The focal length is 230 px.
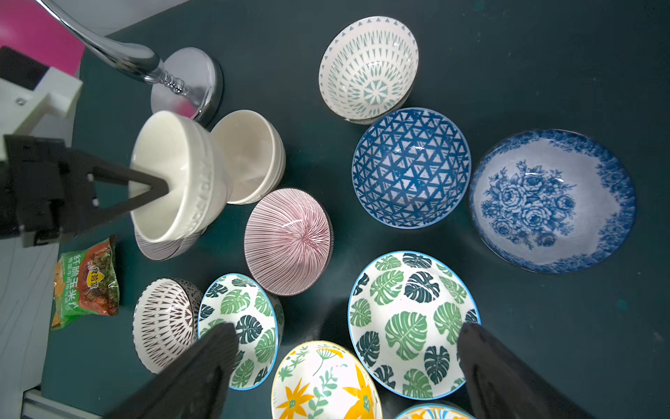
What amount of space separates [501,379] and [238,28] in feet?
1.76

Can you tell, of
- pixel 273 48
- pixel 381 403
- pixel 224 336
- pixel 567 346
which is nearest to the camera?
pixel 224 336

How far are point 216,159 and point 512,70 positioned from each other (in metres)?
0.34

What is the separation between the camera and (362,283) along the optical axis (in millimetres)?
248

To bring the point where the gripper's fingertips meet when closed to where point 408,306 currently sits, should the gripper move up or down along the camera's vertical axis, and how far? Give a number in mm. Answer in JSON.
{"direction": "down", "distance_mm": 55}

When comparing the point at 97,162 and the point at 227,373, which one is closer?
the point at 227,373

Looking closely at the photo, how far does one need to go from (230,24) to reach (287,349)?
512mm

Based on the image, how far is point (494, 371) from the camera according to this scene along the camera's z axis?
76mm

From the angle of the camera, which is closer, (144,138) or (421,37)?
(144,138)

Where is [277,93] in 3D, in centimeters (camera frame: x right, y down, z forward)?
(-9.5, -16.7, 37.2)

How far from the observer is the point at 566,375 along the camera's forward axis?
22.8 cm

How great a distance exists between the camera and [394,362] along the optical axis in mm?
244

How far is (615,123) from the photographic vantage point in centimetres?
24.2

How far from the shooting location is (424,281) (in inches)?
10.41

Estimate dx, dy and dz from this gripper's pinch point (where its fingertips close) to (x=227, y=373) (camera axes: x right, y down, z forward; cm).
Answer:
(-4.8, 0.9, -0.3)

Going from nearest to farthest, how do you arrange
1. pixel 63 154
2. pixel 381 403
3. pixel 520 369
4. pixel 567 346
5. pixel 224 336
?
pixel 520 369, pixel 224 336, pixel 63 154, pixel 567 346, pixel 381 403

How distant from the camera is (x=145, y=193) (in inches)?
8.91

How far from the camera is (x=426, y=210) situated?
0.857 feet

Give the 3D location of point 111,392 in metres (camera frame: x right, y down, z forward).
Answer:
(-0.385, 0.295, 0.399)

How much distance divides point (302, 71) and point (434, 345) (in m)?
0.39

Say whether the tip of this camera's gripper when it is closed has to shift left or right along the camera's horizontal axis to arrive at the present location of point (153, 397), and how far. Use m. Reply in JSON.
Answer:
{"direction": "left", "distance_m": 0.052}

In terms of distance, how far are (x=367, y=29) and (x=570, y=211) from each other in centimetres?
28.7

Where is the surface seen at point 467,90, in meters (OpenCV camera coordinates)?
(0.159, -0.132, 0.288)

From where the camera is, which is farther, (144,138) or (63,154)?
(144,138)

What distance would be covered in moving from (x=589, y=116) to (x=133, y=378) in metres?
0.72

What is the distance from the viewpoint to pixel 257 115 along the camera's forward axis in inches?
11.20

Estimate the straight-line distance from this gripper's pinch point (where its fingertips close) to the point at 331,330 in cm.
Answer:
22.9
